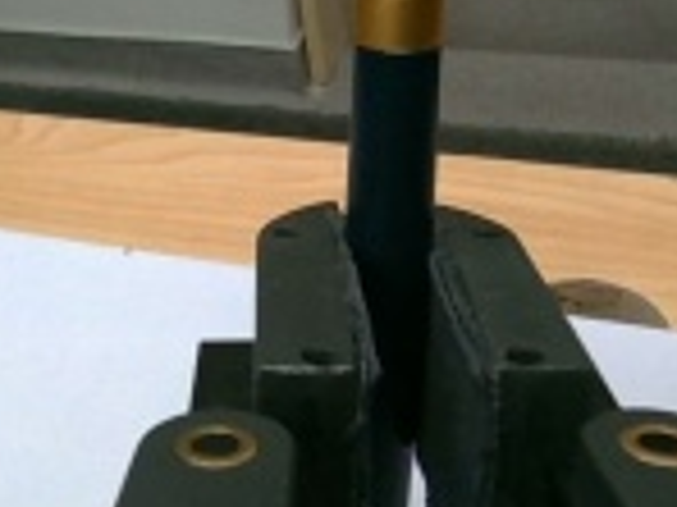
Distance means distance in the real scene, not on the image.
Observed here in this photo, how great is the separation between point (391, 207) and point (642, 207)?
269 mm

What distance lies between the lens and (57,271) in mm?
322

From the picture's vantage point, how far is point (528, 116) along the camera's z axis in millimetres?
1423

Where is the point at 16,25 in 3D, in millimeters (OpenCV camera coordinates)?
(-532, -377, 1602)

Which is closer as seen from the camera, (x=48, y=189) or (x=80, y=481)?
(x=80, y=481)

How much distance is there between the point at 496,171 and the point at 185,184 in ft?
0.39

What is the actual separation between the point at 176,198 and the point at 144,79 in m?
1.26

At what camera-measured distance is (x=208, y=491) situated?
0.07 meters

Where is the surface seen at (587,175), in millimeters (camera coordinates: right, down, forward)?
(89, -28, 361)

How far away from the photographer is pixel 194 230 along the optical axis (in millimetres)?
358

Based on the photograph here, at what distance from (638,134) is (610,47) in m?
0.23

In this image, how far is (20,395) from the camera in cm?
28.2

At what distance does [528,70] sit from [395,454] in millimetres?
1465

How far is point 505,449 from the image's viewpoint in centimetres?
7.8

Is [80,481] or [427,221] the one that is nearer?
[427,221]

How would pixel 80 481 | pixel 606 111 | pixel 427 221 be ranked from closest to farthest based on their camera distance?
pixel 427 221 → pixel 80 481 → pixel 606 111

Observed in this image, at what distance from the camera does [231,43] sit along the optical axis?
1.52 m

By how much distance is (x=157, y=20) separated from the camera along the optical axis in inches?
59.99

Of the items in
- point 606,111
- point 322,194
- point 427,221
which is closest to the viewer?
point 427,221

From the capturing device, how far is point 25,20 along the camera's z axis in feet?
5.21

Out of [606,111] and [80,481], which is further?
[606,111]

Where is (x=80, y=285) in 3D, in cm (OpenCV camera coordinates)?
(-8.3, 1.0, 31.6)

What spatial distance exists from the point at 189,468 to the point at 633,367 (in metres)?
0.22
